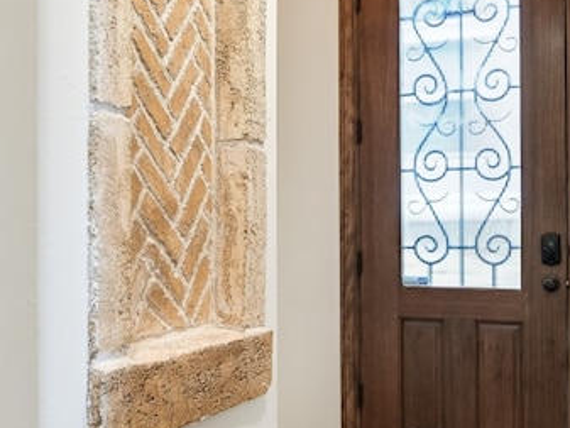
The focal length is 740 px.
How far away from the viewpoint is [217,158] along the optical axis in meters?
1.72

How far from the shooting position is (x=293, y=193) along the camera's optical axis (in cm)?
352

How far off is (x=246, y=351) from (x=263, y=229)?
0.96ft

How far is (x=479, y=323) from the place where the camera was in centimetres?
312

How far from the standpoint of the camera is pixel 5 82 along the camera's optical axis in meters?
1.16

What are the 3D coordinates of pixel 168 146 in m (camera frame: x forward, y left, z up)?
(1.55, 0.24, 0.14)

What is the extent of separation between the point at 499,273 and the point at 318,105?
3.69ft

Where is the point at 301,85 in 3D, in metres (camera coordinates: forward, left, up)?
(3.50, -0.08, 0.60)

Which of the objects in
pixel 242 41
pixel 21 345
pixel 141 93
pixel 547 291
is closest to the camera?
pixel 21 345

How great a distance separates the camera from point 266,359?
173cm

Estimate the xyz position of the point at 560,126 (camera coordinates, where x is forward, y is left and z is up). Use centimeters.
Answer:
(300, -112, 36)

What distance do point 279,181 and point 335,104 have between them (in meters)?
0.45

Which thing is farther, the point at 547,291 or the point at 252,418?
the point at 547,291

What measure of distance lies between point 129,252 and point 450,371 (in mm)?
2180

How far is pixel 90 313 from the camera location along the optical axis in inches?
48.3

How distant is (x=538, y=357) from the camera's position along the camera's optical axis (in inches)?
119

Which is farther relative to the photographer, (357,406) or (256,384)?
(357,406)

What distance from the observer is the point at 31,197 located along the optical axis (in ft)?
3.73

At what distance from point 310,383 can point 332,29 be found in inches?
64.7

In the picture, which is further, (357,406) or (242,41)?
(357,406)

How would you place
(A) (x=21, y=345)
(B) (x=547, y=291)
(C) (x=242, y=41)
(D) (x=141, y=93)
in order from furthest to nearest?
1. (B) (x=547, y=291)
2. (C) (x=242, y=41)
3. (D) (x=141, y=93)
4. (A) (x=21, y=345)

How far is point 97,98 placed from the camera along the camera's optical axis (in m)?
1.24

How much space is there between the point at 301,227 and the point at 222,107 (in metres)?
1.81
